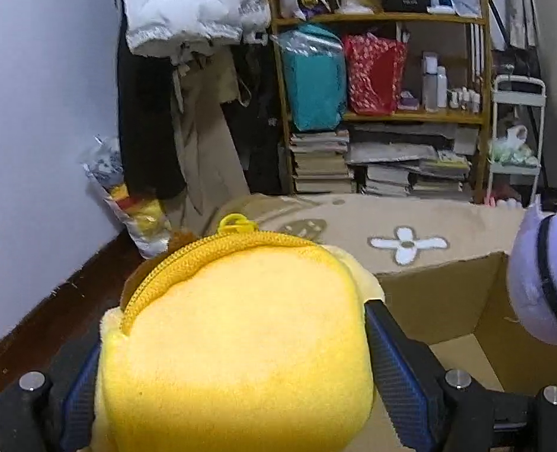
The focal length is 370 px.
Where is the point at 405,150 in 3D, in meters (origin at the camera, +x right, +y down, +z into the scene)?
(0.428, -0.247, 1.161)

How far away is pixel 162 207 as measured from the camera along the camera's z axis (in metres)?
1.141

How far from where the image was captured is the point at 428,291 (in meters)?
0.286

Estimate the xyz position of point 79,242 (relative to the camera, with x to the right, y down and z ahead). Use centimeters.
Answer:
(-66.3, 6.1, 109.5)

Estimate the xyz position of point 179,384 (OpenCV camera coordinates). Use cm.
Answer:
(-2.2, 3.6, 7.5)

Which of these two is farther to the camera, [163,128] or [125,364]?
[163,128]

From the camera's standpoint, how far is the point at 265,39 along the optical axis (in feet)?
3.207

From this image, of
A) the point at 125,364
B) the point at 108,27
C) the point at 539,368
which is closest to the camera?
the point at 125,364

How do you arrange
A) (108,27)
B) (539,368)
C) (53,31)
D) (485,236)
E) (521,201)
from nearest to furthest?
(539,368) < (485,236) < (53,31) < (108,27) < (521,201)

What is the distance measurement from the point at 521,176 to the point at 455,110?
351 millimetres

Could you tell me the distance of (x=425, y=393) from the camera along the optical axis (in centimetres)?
7.3

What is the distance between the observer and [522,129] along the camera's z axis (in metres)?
0.981

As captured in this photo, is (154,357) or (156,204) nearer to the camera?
(154,357)

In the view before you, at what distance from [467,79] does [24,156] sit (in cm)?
148.9

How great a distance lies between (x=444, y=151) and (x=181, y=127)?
0.881 m

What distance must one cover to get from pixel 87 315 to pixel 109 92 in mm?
782

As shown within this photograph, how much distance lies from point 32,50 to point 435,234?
1.108 metres

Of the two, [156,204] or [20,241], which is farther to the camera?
[156,204]

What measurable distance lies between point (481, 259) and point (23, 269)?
1.111 m

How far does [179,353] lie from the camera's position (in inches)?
3.13

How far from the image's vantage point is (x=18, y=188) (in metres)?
0.840

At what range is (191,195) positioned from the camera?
1.172m

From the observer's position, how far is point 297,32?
998mm
